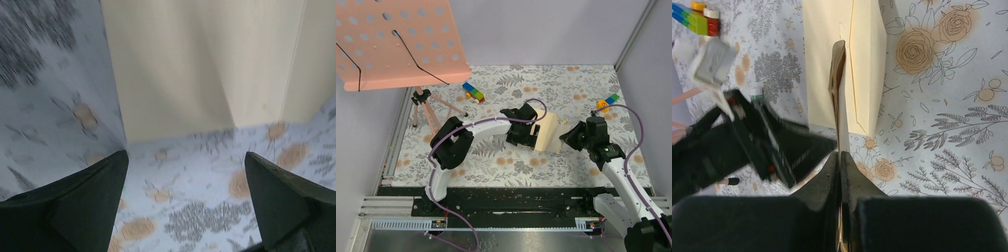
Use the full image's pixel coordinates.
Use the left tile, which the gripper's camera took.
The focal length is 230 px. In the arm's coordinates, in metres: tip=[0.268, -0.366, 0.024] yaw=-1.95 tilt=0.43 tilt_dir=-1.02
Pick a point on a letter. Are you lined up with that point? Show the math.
Letter: pixel (174, 63)
Spot straight below the gripper: (180, 146)
Gap right in the image ≈ -0.003 m
Gap up in the image ≈ 0.059 m
Image right, in the arm's axes = (cos(yaw), sin(yaw)) = (cos(-1.95), sin(-1.95)) = (-0.370, -0.929)
Image up, in the arm's axes = (-sin(yaw), cos(yaw)) = (0.929, -0.370)
Move = gap right × image right + gap up × image up = -0.003 × (-0.370, -0.929) + 0.059 × (0.929, -0.370) = (0.056, -0.019) m
New position = tip + move = (0.268, -0.366) + (0.056, -0.019) = (0.324, -0.385) m
Distance to move = √(0.056² + (-0.019)²) = 0.059 m
Lined up (within 0.02 m)? 0.059 ≥ 0.02, so no
